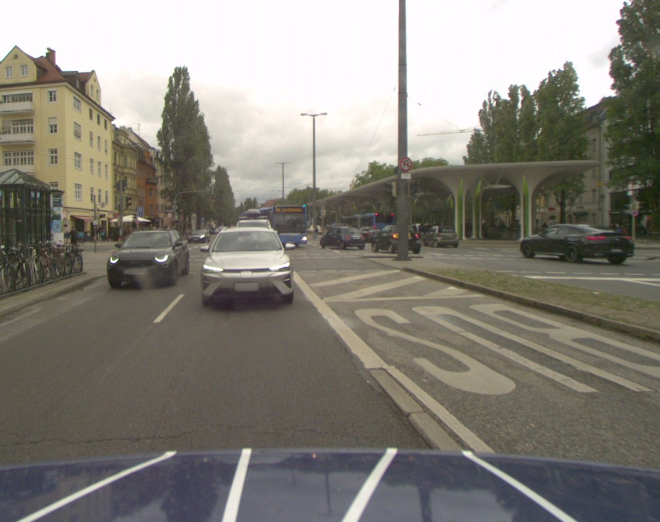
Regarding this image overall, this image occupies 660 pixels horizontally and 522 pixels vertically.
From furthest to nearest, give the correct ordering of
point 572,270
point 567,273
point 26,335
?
1. point 572,270
2. point 567,273
3. point 26,335

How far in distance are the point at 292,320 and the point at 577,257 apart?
15381mm

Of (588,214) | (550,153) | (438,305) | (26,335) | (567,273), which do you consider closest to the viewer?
(26,335)

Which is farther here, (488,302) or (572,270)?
(572,270)

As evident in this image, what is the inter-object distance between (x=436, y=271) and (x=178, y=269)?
25.8 feet

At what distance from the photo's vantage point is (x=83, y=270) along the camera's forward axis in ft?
50.9

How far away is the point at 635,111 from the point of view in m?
49.8

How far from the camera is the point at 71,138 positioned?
4260cm

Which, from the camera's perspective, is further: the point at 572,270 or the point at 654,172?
the point at 654,172

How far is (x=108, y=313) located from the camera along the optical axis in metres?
8.01

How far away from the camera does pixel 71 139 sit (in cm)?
4267

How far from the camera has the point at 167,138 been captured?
227ft

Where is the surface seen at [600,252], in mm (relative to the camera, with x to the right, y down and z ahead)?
(9621, -371, 18201)

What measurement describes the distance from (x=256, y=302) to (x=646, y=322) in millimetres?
6313

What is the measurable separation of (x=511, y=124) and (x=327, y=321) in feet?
287

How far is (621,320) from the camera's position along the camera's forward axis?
7.32 m

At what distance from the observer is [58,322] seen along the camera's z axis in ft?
23.6

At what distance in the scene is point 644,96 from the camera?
2051 inches

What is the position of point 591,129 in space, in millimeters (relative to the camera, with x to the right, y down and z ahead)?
(37527, -19867, 71982)

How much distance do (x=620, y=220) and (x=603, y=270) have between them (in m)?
58.5

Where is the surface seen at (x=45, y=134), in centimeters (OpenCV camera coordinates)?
(-3154, -1387, 4152)

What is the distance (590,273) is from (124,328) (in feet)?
49.0

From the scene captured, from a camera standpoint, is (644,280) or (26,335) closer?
(26,335)
